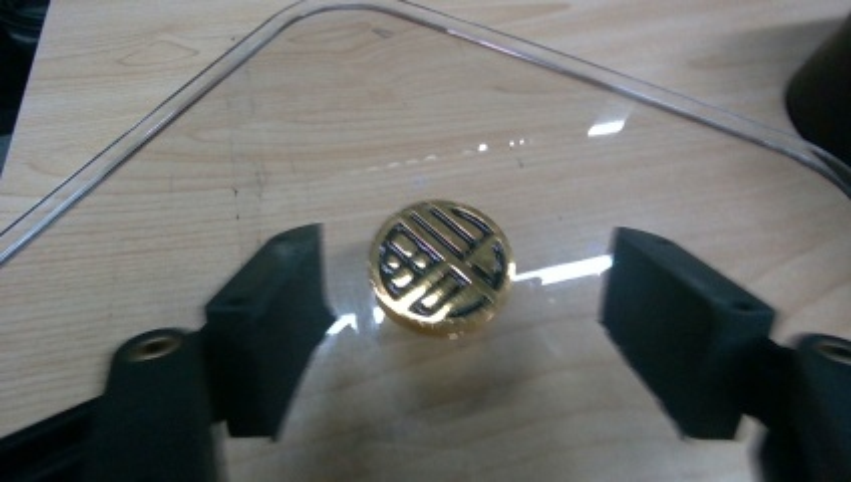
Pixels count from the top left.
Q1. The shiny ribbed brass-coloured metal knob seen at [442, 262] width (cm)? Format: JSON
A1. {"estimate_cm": 3}

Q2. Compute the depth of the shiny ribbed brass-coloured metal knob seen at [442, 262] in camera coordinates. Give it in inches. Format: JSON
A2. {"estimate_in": 4}

